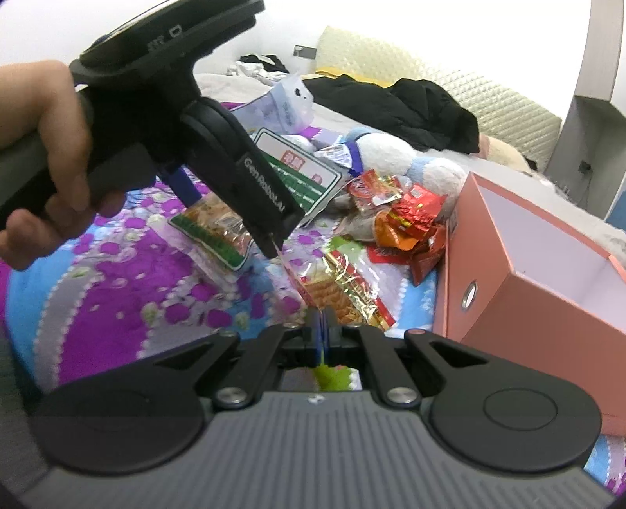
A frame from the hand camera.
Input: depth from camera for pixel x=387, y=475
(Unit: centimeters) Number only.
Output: 3.4
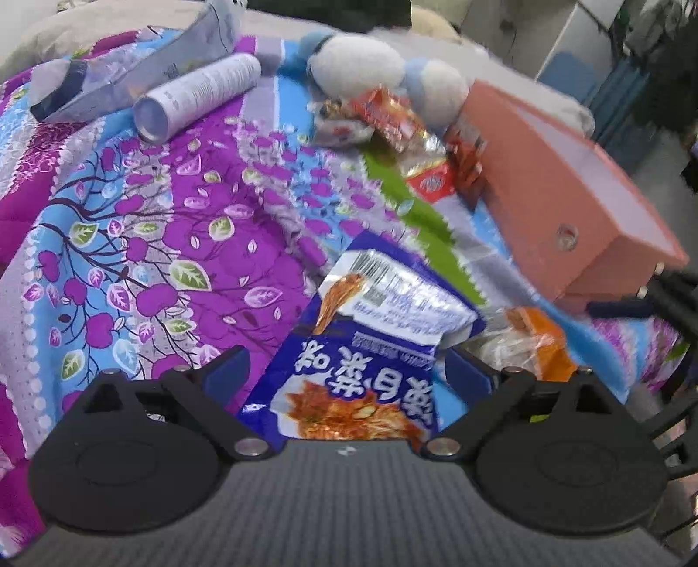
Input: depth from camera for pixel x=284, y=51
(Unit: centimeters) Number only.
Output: 42.4
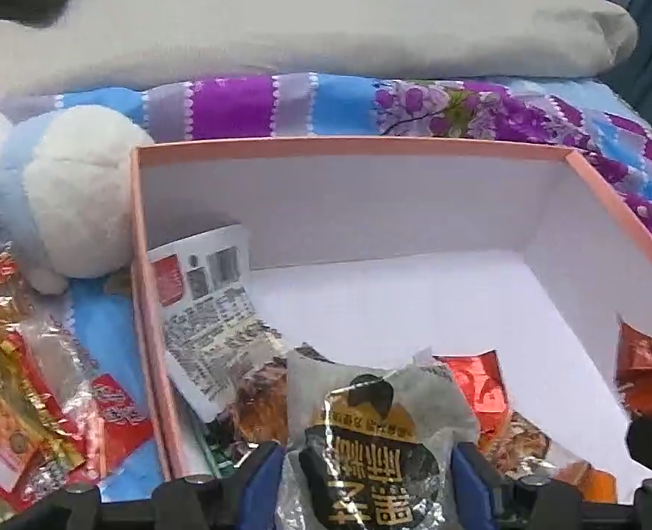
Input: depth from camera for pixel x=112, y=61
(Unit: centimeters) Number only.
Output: 46.8
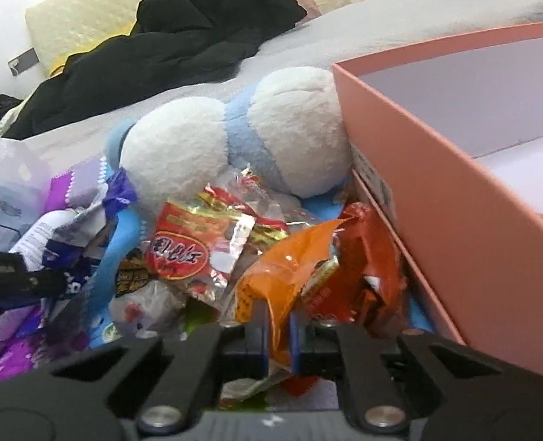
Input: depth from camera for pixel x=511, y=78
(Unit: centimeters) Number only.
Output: 27.0
